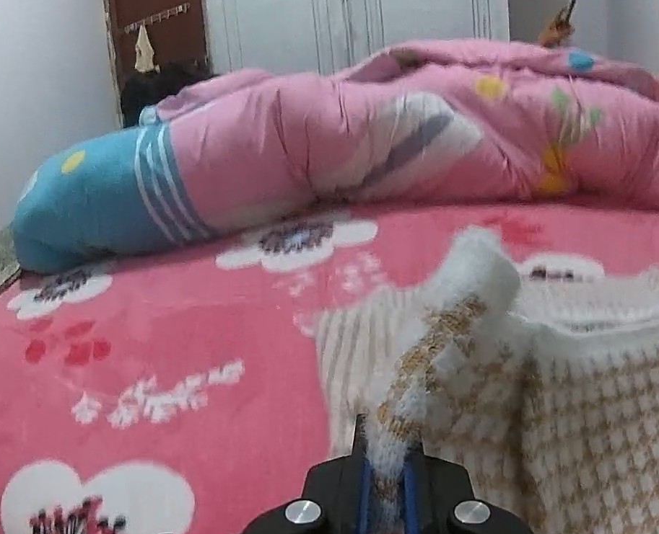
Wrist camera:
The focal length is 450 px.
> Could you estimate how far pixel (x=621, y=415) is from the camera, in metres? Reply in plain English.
In this image, the depth of pixel (x=621, y=415) is roughly 0.134 metres.
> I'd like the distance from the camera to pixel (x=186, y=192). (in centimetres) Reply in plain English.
In camera coordinates, pixel (x=186, y=192) has a depth of 70.2 centimetres.
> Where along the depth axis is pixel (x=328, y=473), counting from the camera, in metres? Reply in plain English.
In camera coordinates, pixel (x=328, y=473) has a depth of 0.091 metres.
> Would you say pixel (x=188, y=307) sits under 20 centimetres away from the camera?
Nope.
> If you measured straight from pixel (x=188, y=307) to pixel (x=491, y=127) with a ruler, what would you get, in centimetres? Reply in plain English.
From pixel (x=188, y=307) to pixel (x=491, y=127) it is 57.2 centimetres.
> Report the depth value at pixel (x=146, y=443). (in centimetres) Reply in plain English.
The z-distance from the camera to pixel (x=146, y=443) is 32.7 centimetres.
